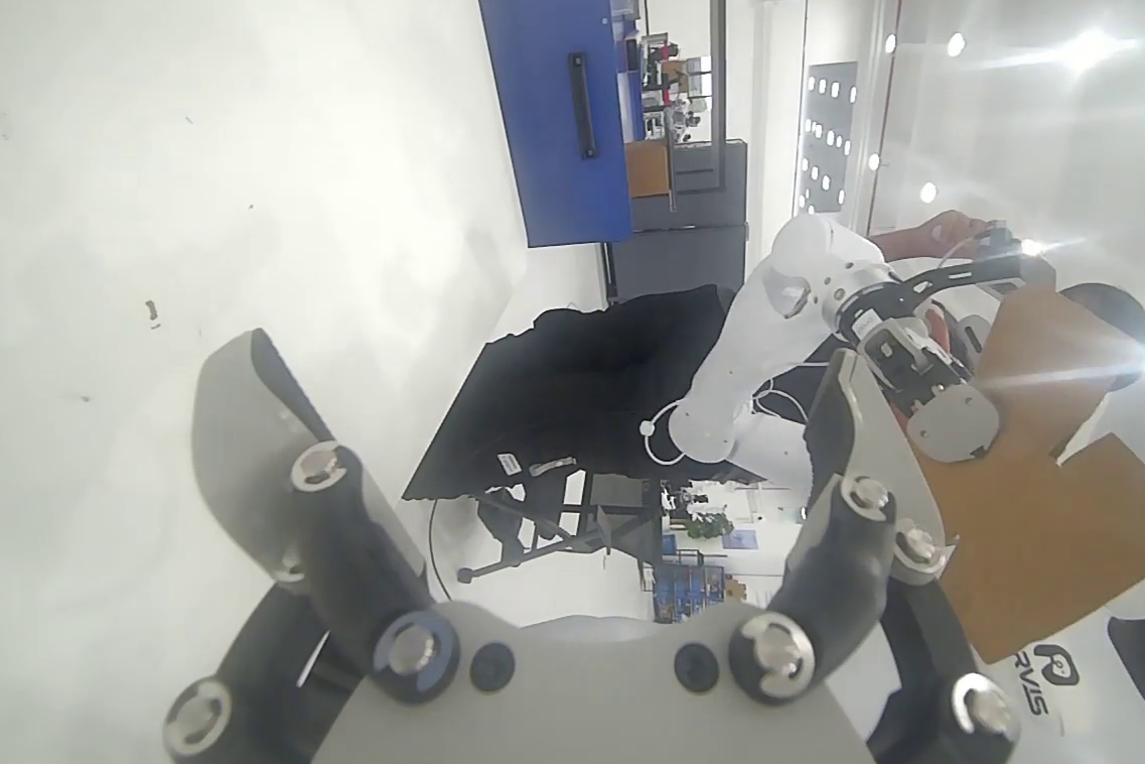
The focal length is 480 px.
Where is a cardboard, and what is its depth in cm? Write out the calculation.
Location: (1051, 542)
Edges: (989, 336), (1093, 610)
Size in pixels = √((1093 − 989)² + (610 − 336)²) = 293 px
Real size ≈ 17.7 cm
Depth = focal length × real size / size in pixels = 480 × 17.7 / 293 = 29.0 cm
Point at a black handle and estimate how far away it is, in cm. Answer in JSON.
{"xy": [573, 57], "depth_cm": 62.9}
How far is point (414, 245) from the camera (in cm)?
40.4
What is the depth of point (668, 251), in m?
5.173
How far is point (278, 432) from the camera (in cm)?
7.8
